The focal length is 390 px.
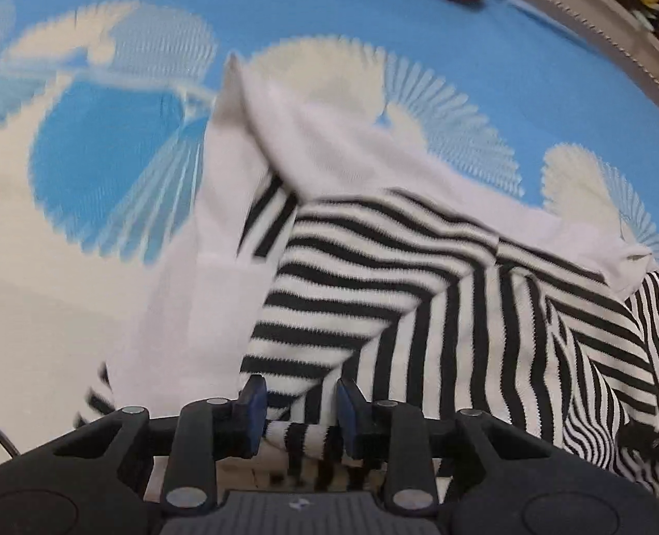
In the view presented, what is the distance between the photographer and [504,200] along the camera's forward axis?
0.935ft

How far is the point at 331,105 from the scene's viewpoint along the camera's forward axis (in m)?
0.30

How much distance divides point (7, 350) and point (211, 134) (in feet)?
0.61

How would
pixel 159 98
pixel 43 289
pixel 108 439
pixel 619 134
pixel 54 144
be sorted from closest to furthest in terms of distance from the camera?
pixel 108 439, pixel 43 289, pixel 54 144, pixel 159 98, pixel 619 134

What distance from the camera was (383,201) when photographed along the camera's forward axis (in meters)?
0.22

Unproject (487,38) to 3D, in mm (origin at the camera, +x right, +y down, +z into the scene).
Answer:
(234, -335, 459)

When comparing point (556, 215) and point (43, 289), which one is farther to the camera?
point (556, 215)

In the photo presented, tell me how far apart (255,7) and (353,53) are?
0.433 feet

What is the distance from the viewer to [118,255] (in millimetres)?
206

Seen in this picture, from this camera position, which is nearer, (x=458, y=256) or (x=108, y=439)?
(x=108, y=439)

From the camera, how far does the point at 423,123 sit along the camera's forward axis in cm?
31.8

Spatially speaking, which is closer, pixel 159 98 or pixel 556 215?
pixel 159 98

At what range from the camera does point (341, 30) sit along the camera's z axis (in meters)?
0.37

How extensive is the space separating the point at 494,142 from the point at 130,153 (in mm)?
313

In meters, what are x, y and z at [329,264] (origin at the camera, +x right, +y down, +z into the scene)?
(0.000, -0.002, 0.199)

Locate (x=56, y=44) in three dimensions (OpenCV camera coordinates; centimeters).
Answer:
(-28.3, -24.6, 28.4)

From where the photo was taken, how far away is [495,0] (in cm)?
58.3

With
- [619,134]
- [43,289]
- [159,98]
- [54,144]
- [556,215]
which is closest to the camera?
[43,289]

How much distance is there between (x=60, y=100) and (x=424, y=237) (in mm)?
311

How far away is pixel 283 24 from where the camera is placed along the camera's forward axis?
1.155 ft

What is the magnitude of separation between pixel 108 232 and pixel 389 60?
31.2 centimetres

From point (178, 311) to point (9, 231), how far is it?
0.469 ft

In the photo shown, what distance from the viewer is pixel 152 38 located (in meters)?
0.31
